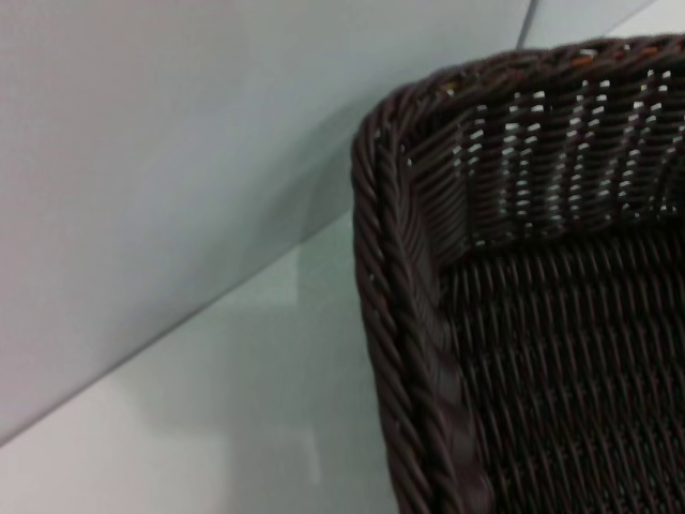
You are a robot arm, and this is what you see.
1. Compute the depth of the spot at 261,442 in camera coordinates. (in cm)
It's roughly 28.9 centimetres from the lens.
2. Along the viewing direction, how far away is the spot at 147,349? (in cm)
30.2 centimetres.
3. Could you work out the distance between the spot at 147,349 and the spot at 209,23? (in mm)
roughly 174 millimetres
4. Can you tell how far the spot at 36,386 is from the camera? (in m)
Around 0.263 metres.
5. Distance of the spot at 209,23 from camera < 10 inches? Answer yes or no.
yes
